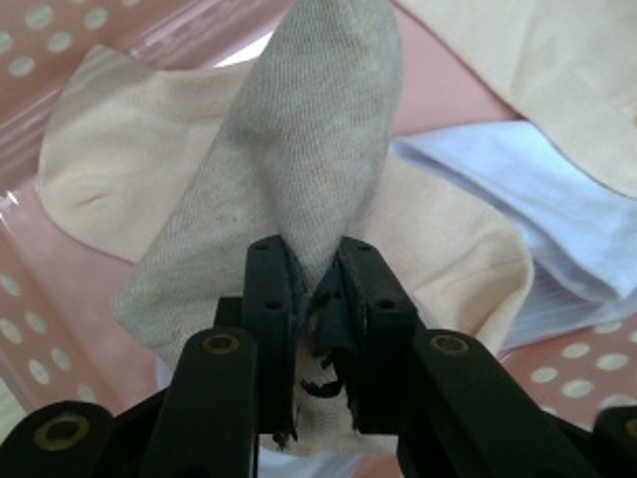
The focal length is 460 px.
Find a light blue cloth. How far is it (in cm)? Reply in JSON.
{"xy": [610, 244], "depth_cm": 15.4}
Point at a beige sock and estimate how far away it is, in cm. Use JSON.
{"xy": [598, 66], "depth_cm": 18.3}
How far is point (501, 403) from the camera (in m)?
0.06
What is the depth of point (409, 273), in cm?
15.5
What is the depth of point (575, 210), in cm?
16.2
